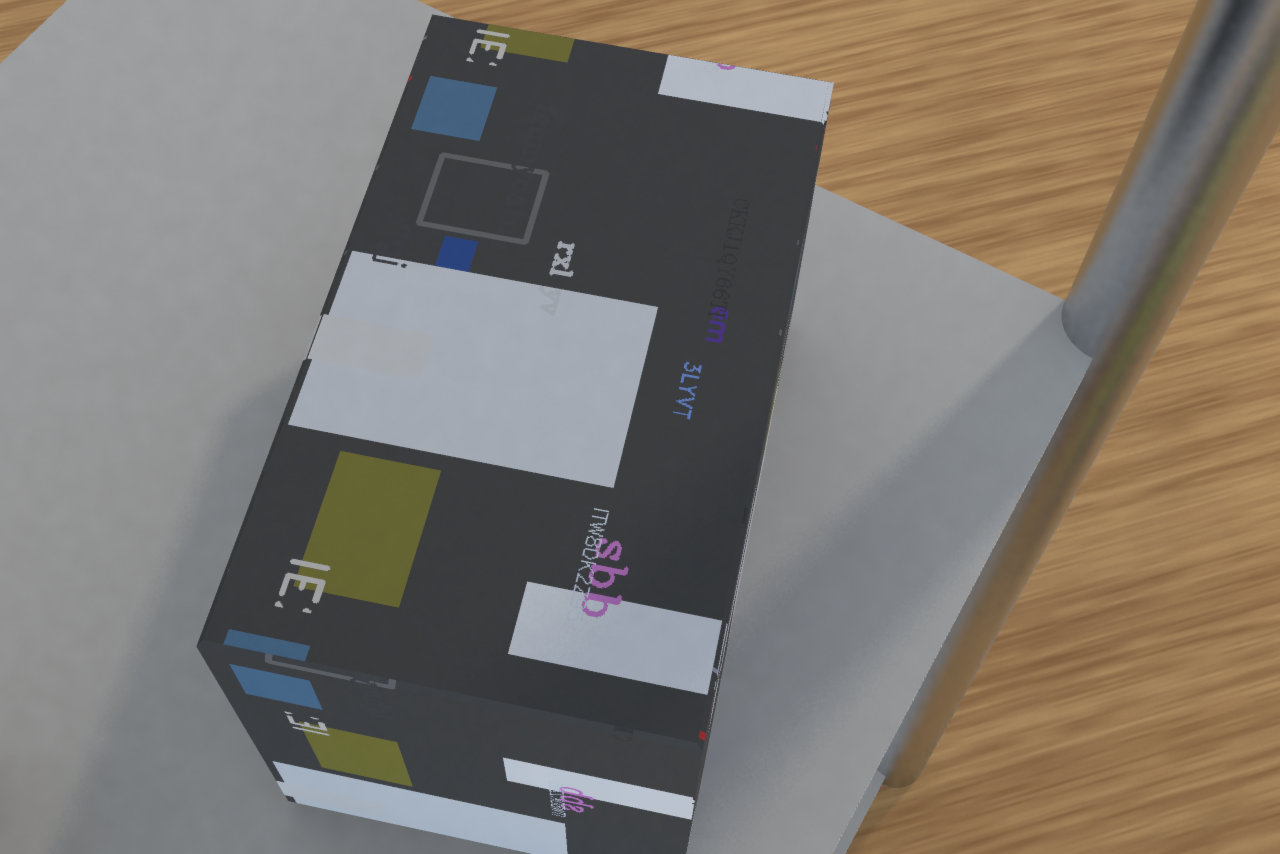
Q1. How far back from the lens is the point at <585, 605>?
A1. 21.6 cm.

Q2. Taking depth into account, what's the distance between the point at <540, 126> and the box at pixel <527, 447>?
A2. 5.9 cm.

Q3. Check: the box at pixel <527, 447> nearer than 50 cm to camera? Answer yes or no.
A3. Yes.

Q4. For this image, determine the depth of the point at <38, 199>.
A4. 33.8 cm.

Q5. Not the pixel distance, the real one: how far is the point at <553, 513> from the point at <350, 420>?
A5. 3.3 cm.

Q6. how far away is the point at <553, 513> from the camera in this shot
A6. 22.3 cm.

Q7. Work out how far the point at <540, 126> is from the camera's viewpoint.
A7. 25.7 cm.

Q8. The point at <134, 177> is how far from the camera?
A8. 34.1 cm.

